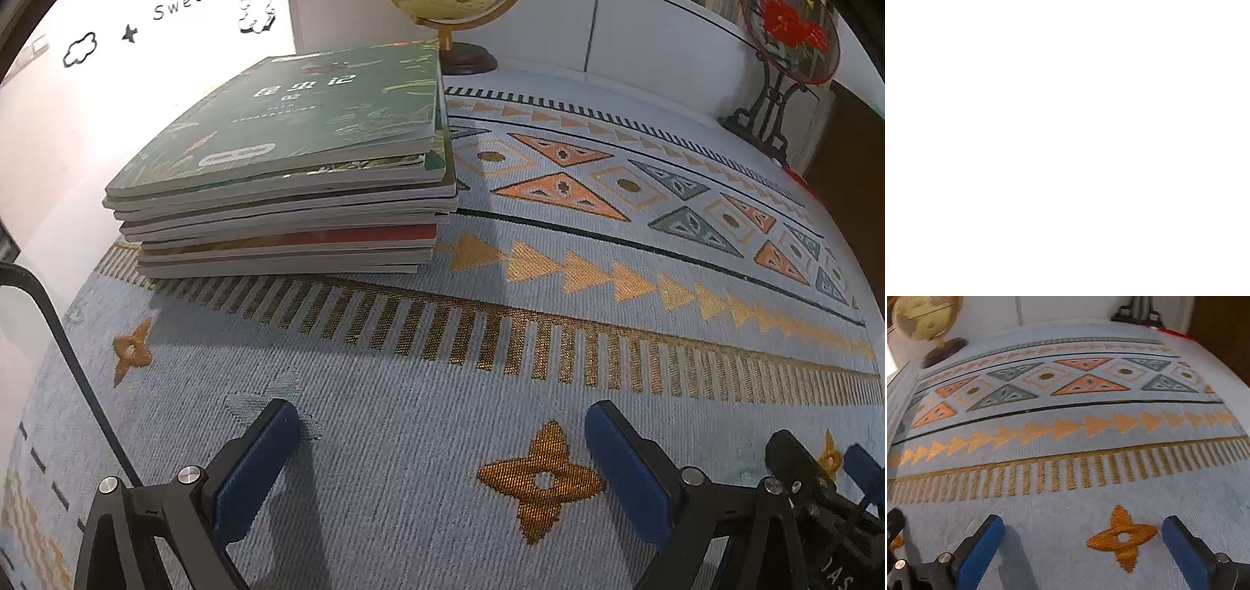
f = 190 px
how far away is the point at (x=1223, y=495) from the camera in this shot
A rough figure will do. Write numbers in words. eleven centimetres
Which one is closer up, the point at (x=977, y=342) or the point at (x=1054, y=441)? the point at (x=1054, y=441)
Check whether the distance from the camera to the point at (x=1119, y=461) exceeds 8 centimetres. yes
